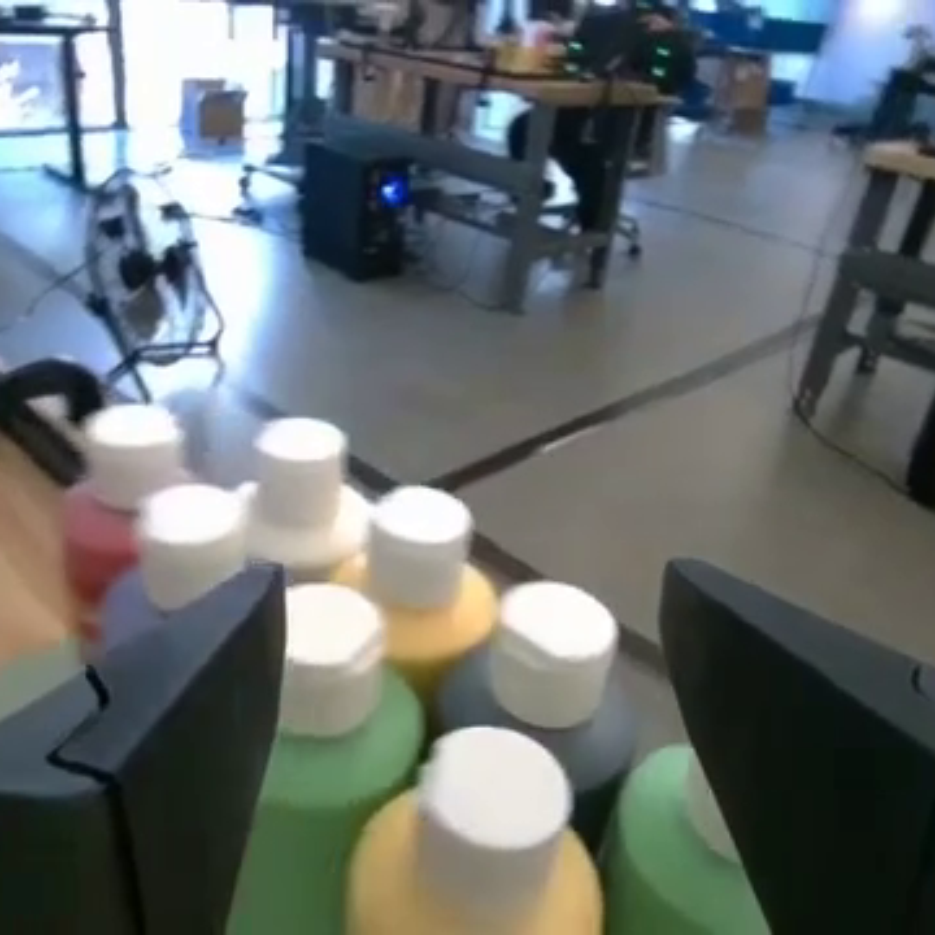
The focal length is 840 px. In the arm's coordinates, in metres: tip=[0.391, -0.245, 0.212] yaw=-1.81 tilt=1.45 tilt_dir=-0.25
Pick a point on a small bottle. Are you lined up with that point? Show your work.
Small bottle: at (473, 860)
Going straight down, the gripper lands: below the picture
Gap right in the picture ≈ 0.004 m
Gap up in the picture ≈ 0.008 m
Picture right, in the arm's axes = (cos(yaw), sin(yaw)) = (cos(-1.81), sin(-1.81)) = (-0.237, -0.972)
Picture up, in the arm's axes = (-sin(yaw), cos(yaw)) = (0.972, -0.237)
Move = gap right × picture right + gap up × picture up = 0.004 × (-0.237, -0.972) + 0.008 × (0.972, -0.237) = (0.007, -0.006) m
New position = tip + move = (0.391, -0.245) + (0.007, -0.006) = (0.398, -0.251) m
Length of the move = √(0.007² + (-0.006)²) = 0.009 m
Lined up (within 0.02 m)? 0.009 < 0.02, so yes
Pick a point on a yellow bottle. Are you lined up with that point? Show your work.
Yellow bottle: at (414, 572)
Going straight down, the gripper lands: below the picture
Gap right in the picture ≈ -0.006 m
Gap up in the picture ≈ 0.087 m
Picture right, in the arm's axes = (cos(yaw), sin(yaw)) = (cos(-1.81), sin(-1.81)) = (-0.237, -0.972)
Picture up, in the arm's axes = (-sin(yaw), cos(yaw)) = (0.972, -0.237)
Move = gap right × picture right + gap up × picture up = -0.006 × (-0.237, -0.972) + 0.087 × (0.972, -0.237) = (0.086, -0.015) m
New position = tip + move = (0.391, -0.245) + (0.086, -0.015) = (0.477, -0.260) m
Length of the move = √(0.086² + (-0.015)²) = 0.087 m
Lined up (within 0.02 m)? 0.087 ≥ 0.02, so no
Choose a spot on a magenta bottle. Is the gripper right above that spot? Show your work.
Magenta bottle: at (133, 432)
Going straight down, the gripper lands: below the picture
Gap right in the picture ≈ -0.089 m
Gap up in the picture ≈ 0.132 m
Picture right, in the arm's axes = (cos(yaw), sin(yaw)) = (cos(-1.81), sin(-1.81)) = (-0.237, -0.972)
Picture up, in the arm's axes = (-sin(yaw), cos(yaw)) = (0.972, -0.237)
Move = gap right × picture right + gap up × picture up = -0.089 × (-0.237, -0.972) + 0.132 × (0.972, -0.237) = (0.149, 0.055) m
New position = tip + move = (0.391, -0.245) + (0.149, 0.055) = (0.540, -0.190) m
Length of the move = √(0.149² + 0.055²) = 0.159 m
Lined up (within 0.02 m)? 0.159 ≥ 0.02, so no
